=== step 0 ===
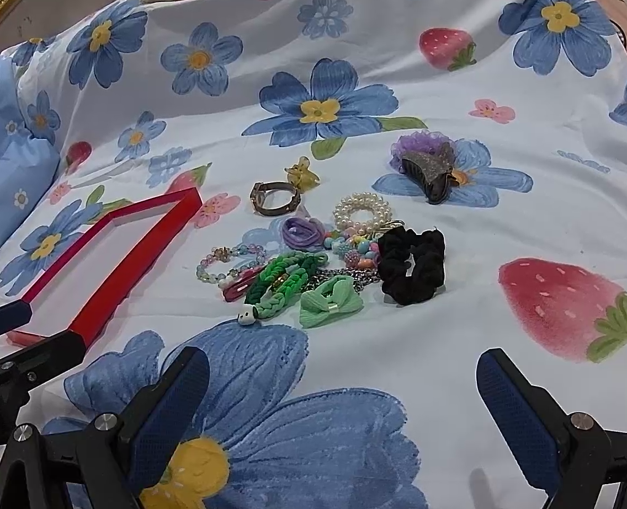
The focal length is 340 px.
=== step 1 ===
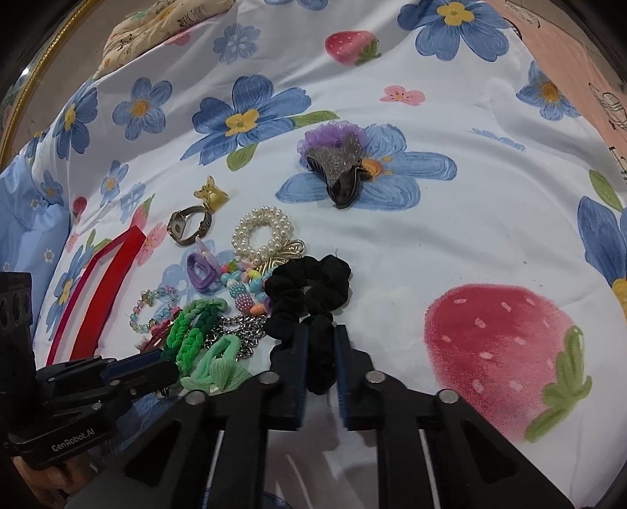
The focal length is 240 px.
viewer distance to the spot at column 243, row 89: 399 millimetres
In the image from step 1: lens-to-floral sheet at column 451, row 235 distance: 154 millimetres
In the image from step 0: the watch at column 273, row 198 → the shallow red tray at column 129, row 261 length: 186 millimetres
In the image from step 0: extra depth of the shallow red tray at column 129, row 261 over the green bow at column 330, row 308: 98 millimetres
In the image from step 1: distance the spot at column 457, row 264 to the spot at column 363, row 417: 119 millimetres
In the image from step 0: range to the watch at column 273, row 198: 412 millimetres
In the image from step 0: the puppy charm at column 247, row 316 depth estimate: 240 millimetres
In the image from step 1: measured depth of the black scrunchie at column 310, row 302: 139 millimetres
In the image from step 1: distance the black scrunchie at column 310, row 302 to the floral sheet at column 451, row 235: 111 millimetres
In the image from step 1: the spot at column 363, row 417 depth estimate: 64 millimetres
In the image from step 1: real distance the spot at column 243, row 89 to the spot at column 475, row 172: 482 millimetres
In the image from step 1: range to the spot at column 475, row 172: 187 millimetres
